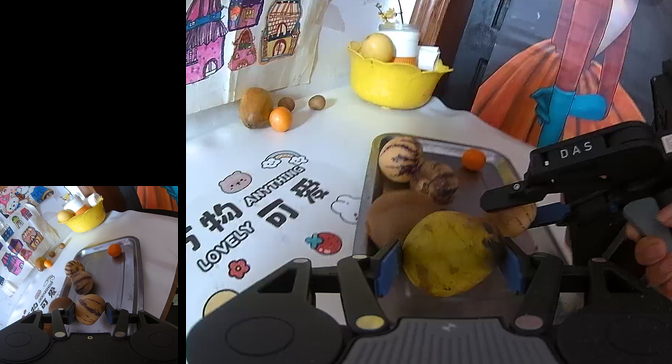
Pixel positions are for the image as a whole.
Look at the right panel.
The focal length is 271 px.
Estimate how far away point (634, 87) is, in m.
0.688
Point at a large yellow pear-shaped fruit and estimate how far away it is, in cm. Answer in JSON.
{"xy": [447, 252], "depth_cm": 12.4}
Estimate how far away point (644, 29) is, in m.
0.591
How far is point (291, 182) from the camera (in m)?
0.248
